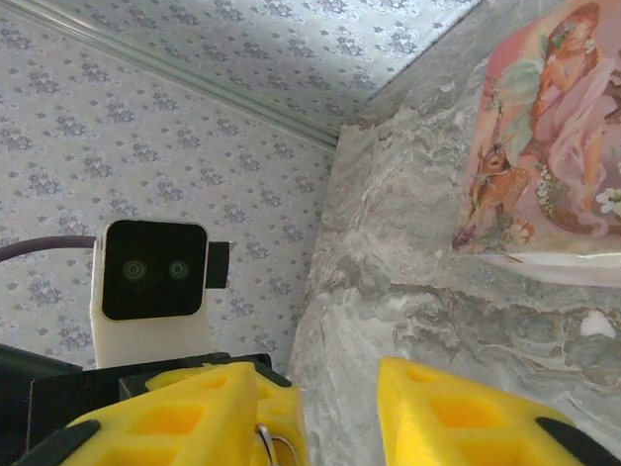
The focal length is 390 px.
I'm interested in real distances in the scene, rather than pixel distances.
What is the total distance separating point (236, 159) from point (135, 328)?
0.682 meters

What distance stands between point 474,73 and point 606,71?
276mm

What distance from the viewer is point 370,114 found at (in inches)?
28.13

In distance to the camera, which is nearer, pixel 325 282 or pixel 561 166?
pixel 561 166

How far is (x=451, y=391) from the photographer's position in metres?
0.072

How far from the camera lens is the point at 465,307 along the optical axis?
0.366 m

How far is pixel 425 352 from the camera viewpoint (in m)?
0.396

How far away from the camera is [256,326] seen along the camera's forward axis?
29.90 inches

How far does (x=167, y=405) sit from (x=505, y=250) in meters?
0.223

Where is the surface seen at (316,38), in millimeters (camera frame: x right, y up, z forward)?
(11, 321, 632)

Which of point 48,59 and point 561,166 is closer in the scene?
point 561,166

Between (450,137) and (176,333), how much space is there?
1.359 feet

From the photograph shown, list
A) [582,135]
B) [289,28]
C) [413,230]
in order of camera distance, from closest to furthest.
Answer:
[582,135], [413,230], [289,28]

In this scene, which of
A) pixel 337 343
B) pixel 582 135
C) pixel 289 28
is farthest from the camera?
pixel 289 28

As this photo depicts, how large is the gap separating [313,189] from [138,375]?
749 millimetres

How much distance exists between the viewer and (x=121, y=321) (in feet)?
0.507

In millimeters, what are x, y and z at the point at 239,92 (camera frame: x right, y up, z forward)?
(-149, 295, 810)

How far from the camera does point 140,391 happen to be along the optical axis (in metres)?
0.121

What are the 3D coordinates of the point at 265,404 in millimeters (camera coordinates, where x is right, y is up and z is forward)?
(-14, -52, 118)

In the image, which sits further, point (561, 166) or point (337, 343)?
point (337, 343)

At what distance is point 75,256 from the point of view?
25.87 inches

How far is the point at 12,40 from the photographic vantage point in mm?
676

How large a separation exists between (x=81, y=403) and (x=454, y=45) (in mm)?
576
